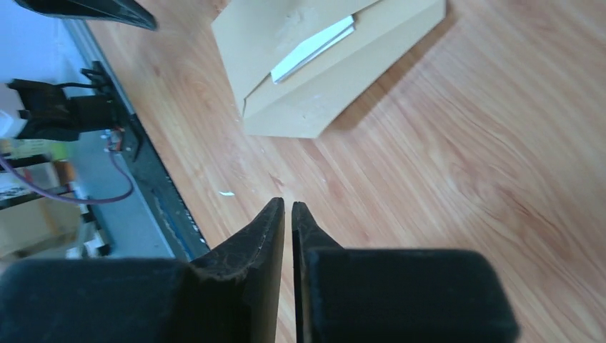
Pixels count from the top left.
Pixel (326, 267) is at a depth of 3.3 cm.
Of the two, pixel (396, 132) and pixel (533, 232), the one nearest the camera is pixel (533, 232).
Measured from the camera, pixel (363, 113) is 24.1 cm away.
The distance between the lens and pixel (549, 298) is 18.8 cm.
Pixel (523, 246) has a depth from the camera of 19.0 cm.
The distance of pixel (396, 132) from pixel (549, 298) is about 14.1 cm.
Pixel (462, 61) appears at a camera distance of 18.8 cm.
